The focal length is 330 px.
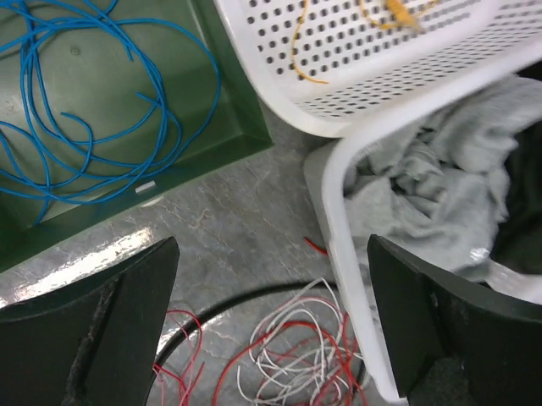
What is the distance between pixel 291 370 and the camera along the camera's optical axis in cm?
38.7

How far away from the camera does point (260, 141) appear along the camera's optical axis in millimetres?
243

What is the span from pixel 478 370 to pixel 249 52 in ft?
0.575

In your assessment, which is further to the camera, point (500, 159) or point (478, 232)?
point (478, 232)

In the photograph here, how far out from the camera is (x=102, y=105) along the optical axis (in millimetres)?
233

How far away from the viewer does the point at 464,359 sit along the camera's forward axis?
0.242 ft

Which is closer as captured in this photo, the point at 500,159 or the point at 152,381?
the point at 500,159

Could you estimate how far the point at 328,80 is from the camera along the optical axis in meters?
0.297

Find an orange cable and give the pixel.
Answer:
(398,12)

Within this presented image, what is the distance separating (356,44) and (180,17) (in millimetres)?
159

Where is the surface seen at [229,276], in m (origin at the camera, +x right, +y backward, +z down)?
(-0.044, -0.320, 0.069)

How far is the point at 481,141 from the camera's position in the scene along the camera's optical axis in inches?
9.91

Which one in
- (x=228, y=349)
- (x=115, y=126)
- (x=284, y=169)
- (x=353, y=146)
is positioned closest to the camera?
(x=353, y=146)

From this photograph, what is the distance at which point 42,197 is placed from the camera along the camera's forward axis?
9.12 inches

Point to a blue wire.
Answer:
(85, 127)

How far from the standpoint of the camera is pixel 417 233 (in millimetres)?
292

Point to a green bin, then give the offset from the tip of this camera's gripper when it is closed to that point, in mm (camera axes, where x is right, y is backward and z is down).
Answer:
(229,101), offset (-36, -118, -101)

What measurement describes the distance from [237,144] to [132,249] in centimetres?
12.3

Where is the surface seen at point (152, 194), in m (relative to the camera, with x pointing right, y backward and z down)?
(-0.082, -0.218, -0.007)

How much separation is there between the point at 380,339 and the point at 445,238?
0.357ft
